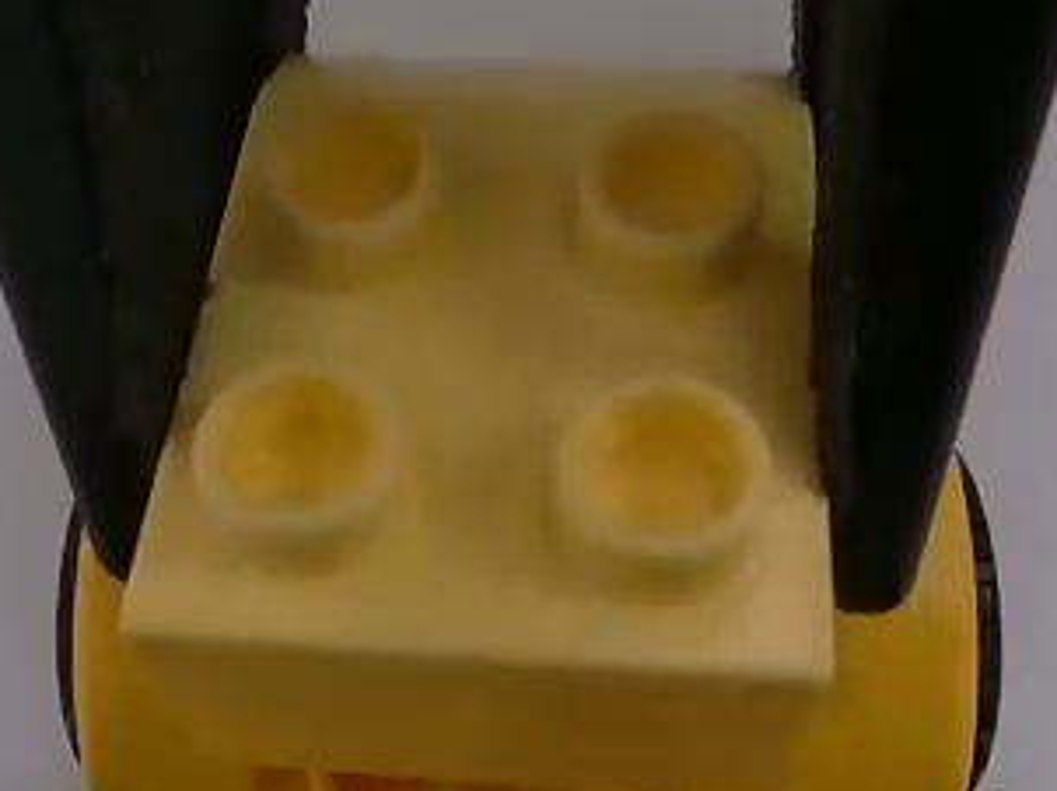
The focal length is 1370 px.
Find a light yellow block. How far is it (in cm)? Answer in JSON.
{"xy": [369, 586], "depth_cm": 6.6}
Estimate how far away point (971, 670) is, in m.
0.08
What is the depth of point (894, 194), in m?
0.06
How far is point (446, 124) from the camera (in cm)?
7.8
